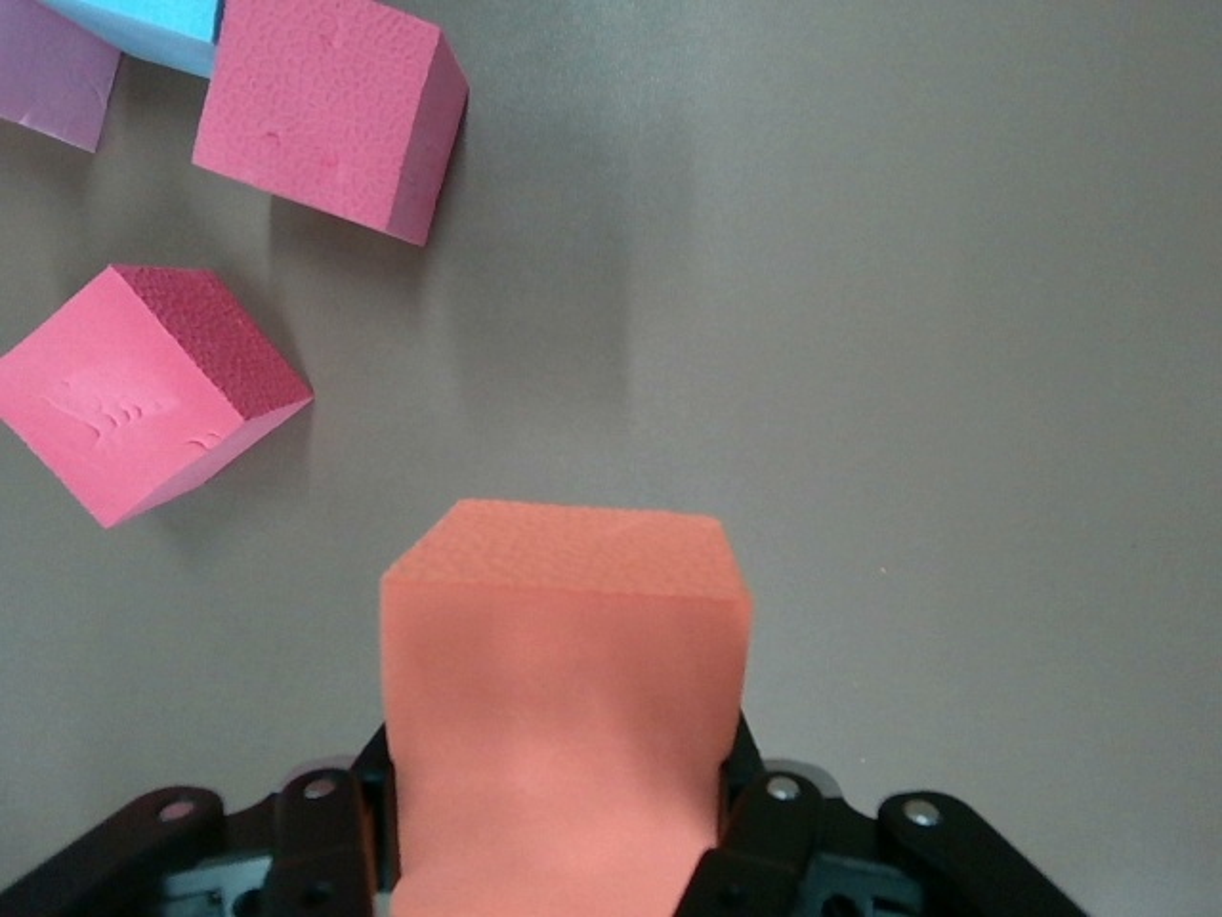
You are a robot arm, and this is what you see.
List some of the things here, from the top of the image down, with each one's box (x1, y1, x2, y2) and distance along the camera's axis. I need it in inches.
- pink foam cube: [193, 0, 468, 245]; 8.4 in
- purple foam block: [0, 0, 120, 151]; 9.5 in
- pink foam cube: [0, 266, 311, 527]; 9.1 in

